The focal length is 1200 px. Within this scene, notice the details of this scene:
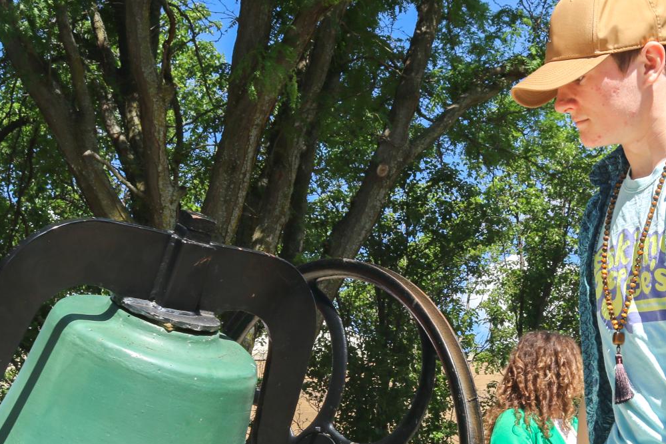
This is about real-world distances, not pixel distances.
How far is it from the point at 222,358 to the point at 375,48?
8.67m

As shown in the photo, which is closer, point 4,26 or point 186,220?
point 186,220

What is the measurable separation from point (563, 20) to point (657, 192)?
0.37 meters

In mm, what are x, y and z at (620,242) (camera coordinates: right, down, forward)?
(566, 39, 2330)

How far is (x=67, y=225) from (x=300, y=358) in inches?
22.9

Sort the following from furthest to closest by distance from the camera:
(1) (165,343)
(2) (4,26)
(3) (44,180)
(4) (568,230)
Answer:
(4) (568,230)
(3) (44,180)
(2) (4,26)
(1) (165,343)

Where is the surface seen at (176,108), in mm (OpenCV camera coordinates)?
(-1301, -944, 10362)

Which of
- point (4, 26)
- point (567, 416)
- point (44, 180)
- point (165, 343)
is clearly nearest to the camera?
point (165, 343)

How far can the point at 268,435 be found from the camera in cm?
258

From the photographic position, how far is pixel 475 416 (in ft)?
7.43

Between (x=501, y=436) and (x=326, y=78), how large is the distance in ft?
20.5

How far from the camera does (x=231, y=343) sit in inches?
86.3

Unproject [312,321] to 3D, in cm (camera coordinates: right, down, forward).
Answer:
(-4, 20, 236)

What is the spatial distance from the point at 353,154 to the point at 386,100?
1364 millimetres

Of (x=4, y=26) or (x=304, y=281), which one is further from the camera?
(x=4, y=26)

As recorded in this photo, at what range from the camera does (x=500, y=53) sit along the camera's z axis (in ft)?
36.9

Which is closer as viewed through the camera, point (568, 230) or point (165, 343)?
point (165, 343)

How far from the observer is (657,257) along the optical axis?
2212 millimetres

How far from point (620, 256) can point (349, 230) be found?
7917 millimetres

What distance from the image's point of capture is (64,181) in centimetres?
1152

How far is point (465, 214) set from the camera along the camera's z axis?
49.6 ft

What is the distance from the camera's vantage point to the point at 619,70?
7.34 feet

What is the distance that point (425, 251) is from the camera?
14.8 m
